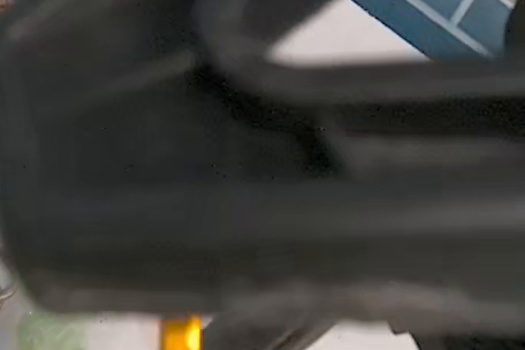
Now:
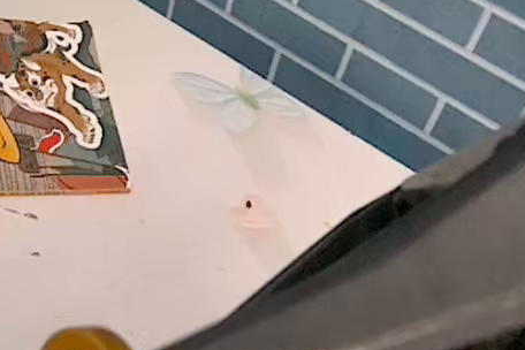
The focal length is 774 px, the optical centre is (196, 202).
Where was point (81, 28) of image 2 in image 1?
out of view
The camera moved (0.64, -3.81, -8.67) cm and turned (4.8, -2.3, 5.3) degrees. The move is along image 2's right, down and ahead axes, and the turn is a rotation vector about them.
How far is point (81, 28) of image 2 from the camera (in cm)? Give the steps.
Same point in image 1: out of view, so can't triangulate
Estimated depth ~ 62.7 cm
